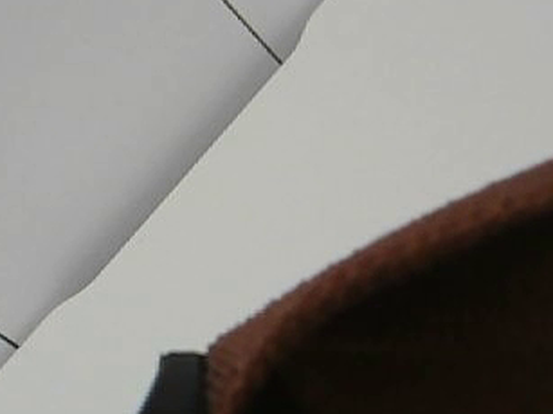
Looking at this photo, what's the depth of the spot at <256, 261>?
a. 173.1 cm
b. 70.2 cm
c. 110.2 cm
b
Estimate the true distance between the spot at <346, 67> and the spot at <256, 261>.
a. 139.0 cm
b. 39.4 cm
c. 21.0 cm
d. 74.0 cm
c
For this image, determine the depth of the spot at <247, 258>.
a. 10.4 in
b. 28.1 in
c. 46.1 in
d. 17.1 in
b
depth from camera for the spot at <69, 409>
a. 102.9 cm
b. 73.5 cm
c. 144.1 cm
b
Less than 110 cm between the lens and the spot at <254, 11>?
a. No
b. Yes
b
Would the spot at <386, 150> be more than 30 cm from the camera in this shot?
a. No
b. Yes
b
